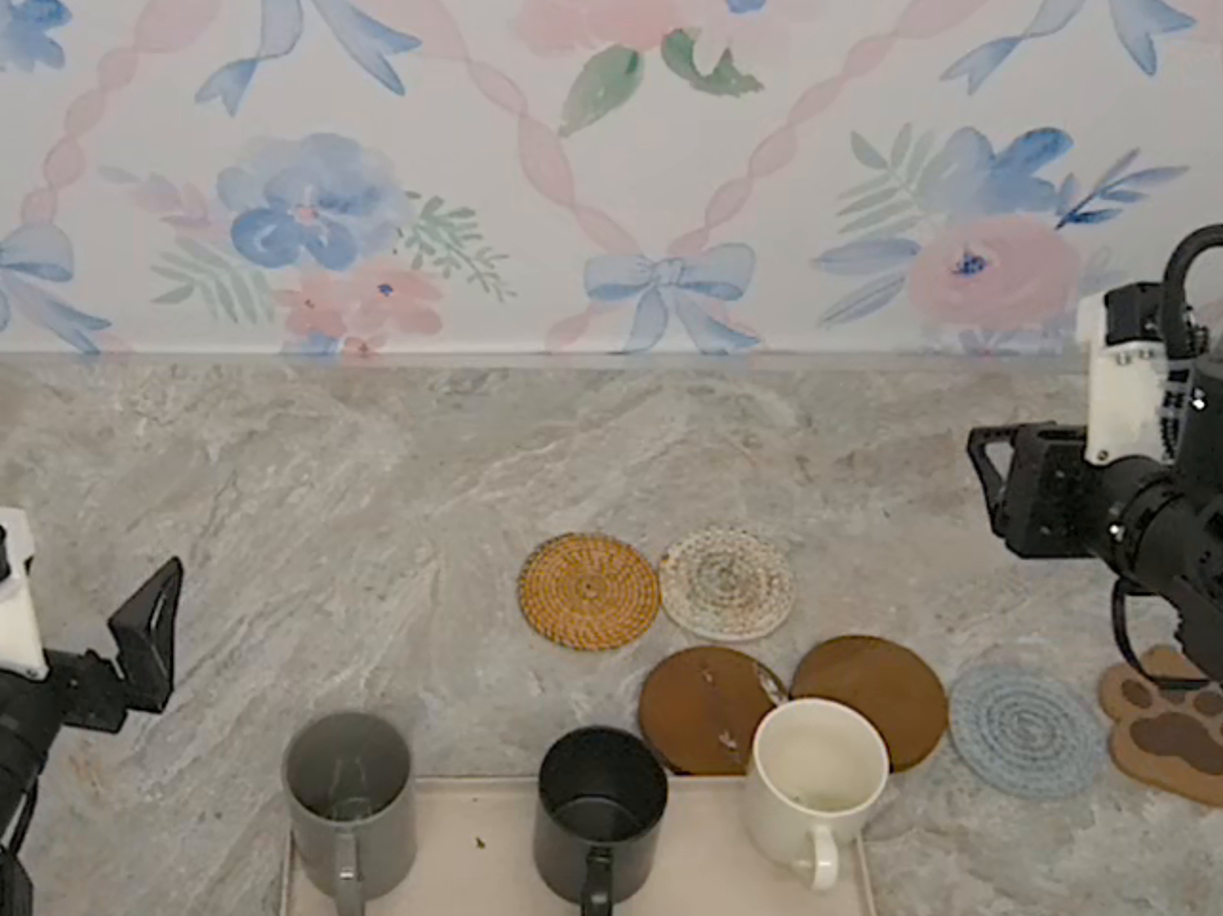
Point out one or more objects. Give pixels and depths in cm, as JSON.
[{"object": "grey mug", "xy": [349, 774], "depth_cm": 87.8}]
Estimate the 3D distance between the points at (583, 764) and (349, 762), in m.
0.145
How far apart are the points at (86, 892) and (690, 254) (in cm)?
68.2
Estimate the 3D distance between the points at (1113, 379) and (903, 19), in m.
0.407
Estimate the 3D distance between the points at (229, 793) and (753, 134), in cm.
62.9
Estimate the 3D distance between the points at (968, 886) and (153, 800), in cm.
54.9
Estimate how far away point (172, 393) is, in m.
1.209
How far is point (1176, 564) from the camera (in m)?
0.667
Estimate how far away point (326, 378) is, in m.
1.228
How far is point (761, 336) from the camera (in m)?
1.252
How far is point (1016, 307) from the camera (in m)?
1.224
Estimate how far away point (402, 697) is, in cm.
102.6
